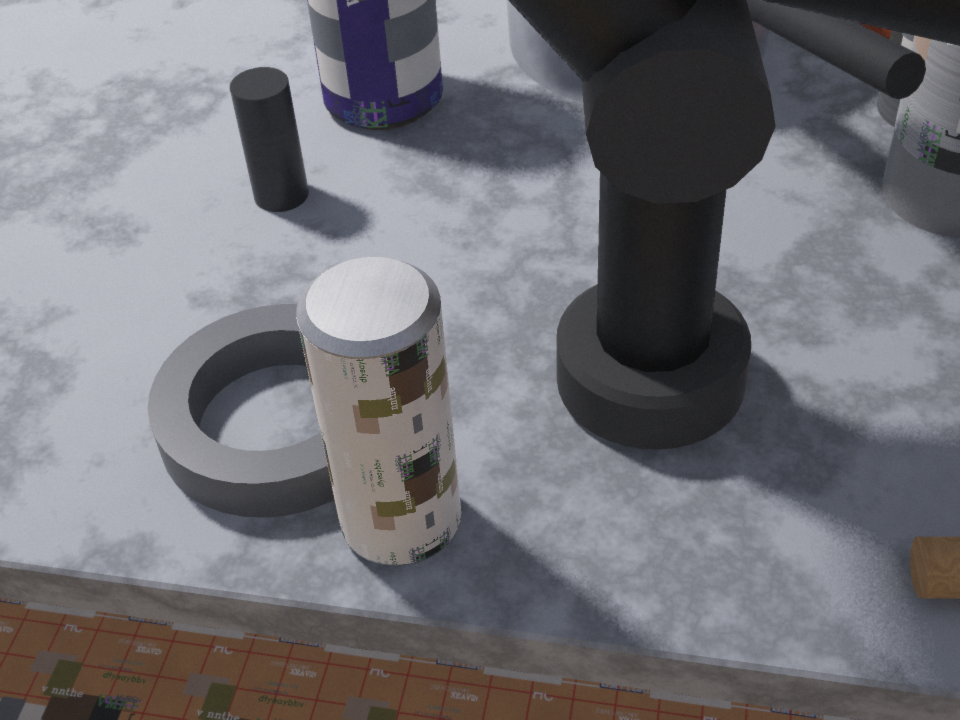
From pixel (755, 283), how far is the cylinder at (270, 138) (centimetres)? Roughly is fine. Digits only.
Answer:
27
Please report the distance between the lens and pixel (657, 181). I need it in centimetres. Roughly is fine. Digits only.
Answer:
48
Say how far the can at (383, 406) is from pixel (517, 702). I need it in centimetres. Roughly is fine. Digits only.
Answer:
80
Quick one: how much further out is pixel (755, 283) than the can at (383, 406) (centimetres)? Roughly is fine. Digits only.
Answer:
19
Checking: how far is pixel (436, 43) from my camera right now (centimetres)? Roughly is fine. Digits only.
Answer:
75
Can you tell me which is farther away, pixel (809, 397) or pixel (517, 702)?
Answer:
pixel (517, 702)
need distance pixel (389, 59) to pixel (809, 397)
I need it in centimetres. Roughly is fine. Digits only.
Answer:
31
